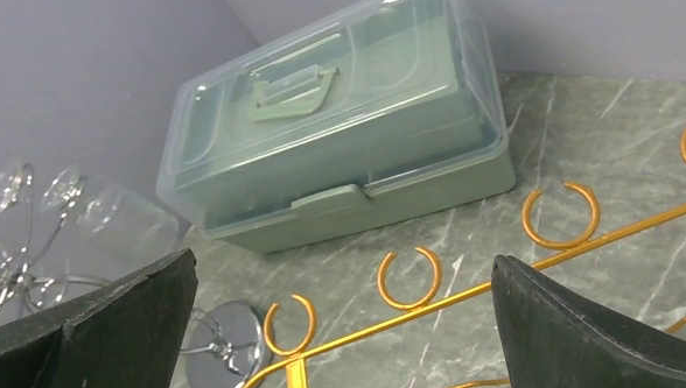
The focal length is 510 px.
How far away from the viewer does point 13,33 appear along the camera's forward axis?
2.232 feet

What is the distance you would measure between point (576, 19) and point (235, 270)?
590mm

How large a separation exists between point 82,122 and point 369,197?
0.467 meters

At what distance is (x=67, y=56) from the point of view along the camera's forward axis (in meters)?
0.736

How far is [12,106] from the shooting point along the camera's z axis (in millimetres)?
694

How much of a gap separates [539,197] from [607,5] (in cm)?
22.4

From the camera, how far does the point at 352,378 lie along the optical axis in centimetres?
61.4

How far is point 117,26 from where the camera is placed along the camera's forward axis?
2.566 ft

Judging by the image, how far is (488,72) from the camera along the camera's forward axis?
1.854ft

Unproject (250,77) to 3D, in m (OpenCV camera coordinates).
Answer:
(-0.115, -0.146, 0.639)

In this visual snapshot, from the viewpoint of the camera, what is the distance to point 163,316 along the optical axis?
127mm

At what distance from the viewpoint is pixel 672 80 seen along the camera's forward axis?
58.0cm

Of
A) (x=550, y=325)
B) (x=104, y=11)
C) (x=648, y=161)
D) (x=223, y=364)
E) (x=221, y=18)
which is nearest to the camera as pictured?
(x=550, y=325)

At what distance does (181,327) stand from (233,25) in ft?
2.910

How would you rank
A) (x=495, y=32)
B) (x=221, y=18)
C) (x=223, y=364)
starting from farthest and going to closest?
(x=221, y=18) → (x=223, y=364) → (x=495, y=32)

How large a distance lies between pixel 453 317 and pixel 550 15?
37.3 centimetres

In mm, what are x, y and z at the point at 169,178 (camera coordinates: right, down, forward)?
(-215, -19, 637)

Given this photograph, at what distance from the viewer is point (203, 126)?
25.55 inches

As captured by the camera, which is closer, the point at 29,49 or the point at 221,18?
the point at 29,49

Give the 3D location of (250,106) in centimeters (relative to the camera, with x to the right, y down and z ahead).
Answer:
(-11.1, -10.5, 61.2)

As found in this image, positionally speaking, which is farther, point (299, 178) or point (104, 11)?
point (104, 11)

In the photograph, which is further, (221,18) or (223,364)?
(221,18)

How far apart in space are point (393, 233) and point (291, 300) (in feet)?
0.577
